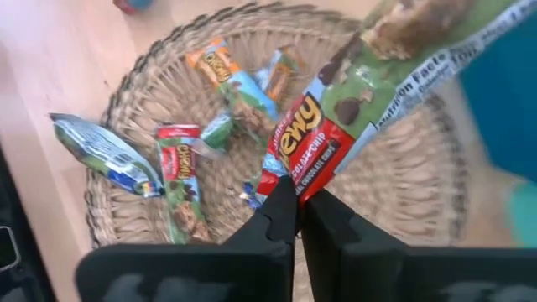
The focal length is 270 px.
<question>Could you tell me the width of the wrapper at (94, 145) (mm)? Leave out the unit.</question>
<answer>37</answer>
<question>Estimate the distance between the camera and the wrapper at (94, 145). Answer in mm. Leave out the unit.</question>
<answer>262</answer>
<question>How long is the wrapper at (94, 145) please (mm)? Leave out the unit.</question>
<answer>134</answer>
